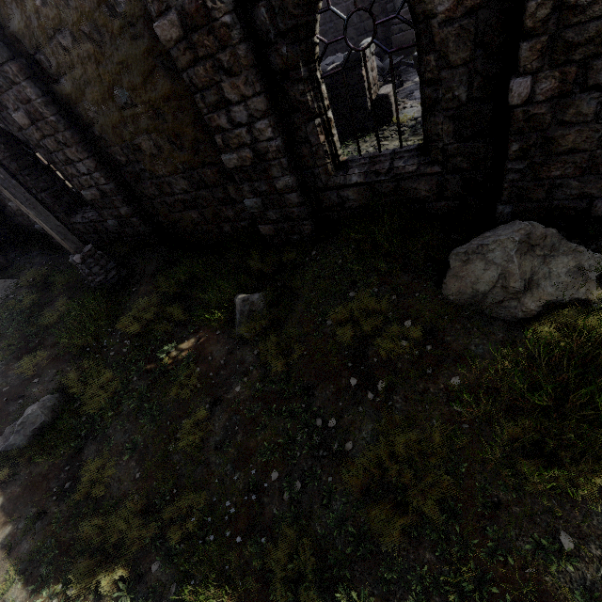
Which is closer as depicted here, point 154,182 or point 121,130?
point 121,130

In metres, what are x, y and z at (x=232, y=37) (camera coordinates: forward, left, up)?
(4.24, 0.96, 3.72)

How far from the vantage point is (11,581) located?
420 centimetres

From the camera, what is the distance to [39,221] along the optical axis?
283 inches

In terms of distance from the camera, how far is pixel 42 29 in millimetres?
5582

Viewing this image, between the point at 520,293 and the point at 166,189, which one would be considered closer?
the point at 520,293

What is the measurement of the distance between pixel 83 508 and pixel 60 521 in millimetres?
324

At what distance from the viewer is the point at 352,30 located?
49.4ft

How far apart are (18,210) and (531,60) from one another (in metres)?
14.6

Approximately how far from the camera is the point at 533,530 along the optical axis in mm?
2621

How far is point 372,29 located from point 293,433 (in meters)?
18.8

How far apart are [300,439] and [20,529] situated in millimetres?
4735

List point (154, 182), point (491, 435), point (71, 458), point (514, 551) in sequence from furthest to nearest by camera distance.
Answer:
point (154, 182) → point (71, 458) → point (491, 435) → point (514, 551)

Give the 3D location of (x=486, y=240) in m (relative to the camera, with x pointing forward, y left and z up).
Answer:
(4.09, -2.53, 0.83)

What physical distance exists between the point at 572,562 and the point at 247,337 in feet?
15.6

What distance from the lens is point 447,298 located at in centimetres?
437

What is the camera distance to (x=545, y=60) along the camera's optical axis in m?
3.27

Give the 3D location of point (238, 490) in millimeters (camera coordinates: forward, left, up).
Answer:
(4254, 884, -2679)

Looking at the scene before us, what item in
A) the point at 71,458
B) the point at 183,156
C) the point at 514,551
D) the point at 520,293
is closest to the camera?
the point at 514,551

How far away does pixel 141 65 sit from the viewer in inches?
212

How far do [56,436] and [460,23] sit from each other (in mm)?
8751

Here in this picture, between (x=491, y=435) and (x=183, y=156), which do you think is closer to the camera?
(x=491, y=435)

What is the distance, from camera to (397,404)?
12.4 ft
